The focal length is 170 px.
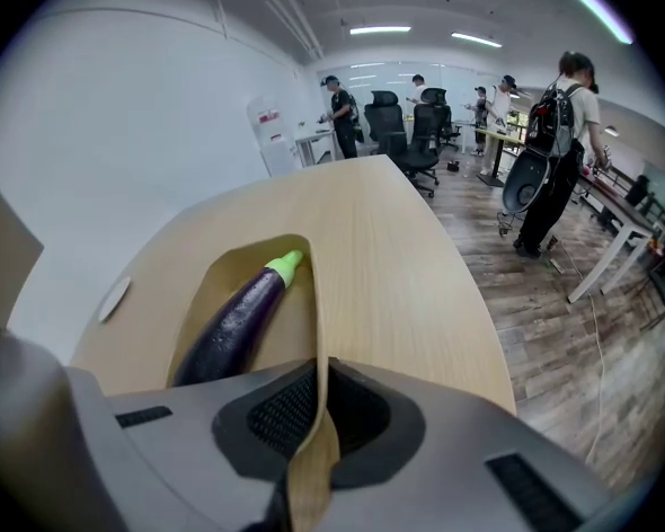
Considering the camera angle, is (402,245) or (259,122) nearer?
(402,245)

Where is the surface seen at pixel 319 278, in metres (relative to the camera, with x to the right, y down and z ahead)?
(-0.012, 0.012, 0.151)

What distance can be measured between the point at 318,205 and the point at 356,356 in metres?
0.261

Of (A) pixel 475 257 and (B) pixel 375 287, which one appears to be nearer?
(B) pixel 375 287

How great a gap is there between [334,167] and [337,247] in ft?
1.272

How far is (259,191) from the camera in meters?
0.472

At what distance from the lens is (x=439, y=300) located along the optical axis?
0.130 metres

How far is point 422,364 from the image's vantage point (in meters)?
0.098

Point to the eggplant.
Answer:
(238, 320)

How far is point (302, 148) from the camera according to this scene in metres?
2.545

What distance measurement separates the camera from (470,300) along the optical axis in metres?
0.122

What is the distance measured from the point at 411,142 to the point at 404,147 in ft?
0.646

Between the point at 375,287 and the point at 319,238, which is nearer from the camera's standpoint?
the point at 375,287

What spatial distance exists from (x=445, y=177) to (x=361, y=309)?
2.750 metres

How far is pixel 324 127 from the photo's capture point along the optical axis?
3.299 meters

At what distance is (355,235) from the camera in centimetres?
21.5

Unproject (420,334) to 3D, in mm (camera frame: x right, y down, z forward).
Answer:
(67, 50, 114)

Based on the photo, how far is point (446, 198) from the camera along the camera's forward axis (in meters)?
1.581
